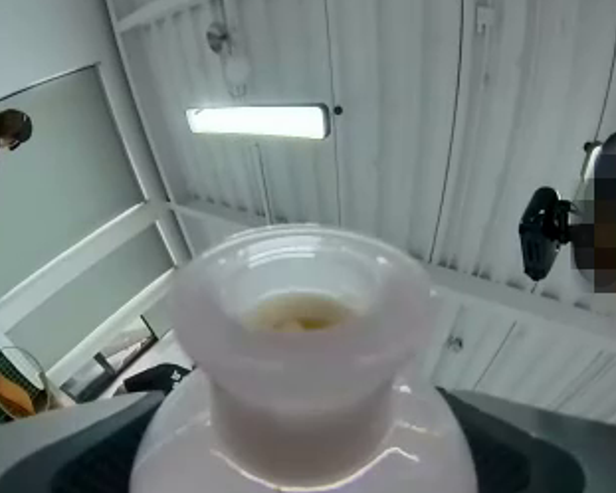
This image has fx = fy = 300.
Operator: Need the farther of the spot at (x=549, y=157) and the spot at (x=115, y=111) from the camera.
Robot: It's the spot at (x=115, y=111).
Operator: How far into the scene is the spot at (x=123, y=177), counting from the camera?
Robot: Approximately 2.82 m.
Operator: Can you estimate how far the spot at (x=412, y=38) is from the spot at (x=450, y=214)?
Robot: Estimated: 1.03 m.
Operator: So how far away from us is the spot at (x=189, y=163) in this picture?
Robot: 2.87 m from the camera.
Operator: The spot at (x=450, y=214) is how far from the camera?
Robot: The camera is 1.77 m from the spot at (x=450, y=214).
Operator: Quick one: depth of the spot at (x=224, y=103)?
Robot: Roughly 2.19 m from the viewpoint.
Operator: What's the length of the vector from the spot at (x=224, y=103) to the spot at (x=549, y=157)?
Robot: Close to 2.20 m.
